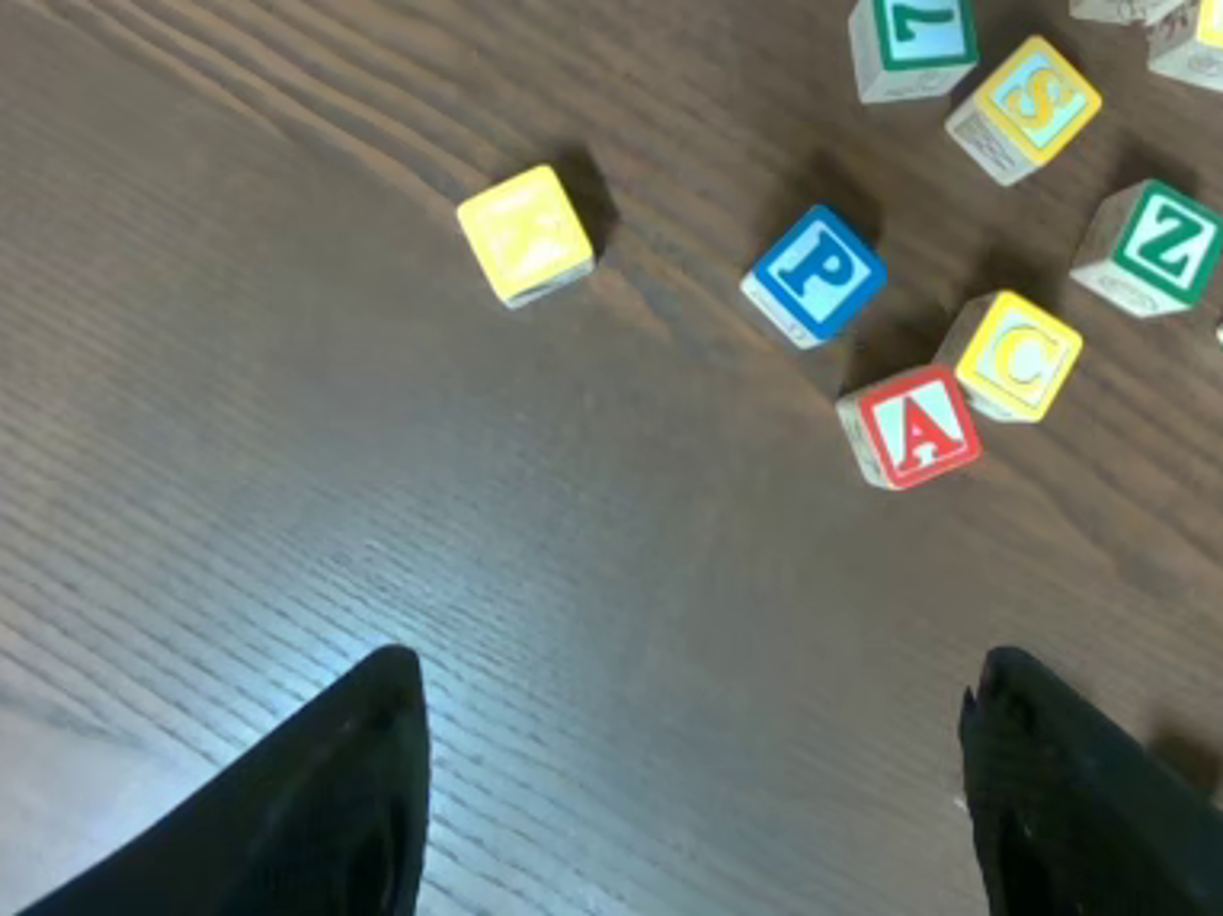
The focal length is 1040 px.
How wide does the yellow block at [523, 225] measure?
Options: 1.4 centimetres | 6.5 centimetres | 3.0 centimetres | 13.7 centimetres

3.0 centimetres

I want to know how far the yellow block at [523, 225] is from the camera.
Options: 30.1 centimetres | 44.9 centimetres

30.1 centimetres

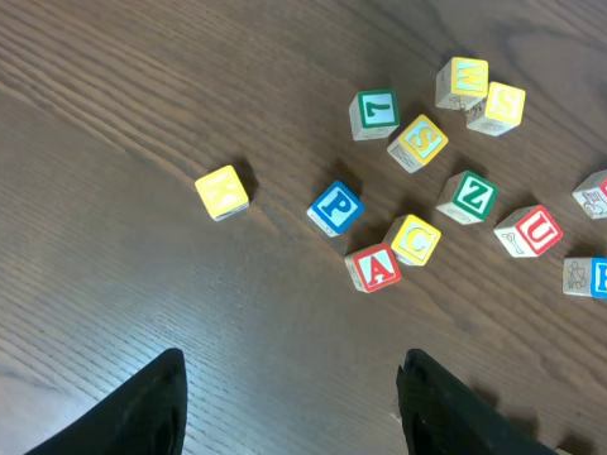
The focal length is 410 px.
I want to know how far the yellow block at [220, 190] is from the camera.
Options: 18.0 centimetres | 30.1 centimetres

30.1 centimetres

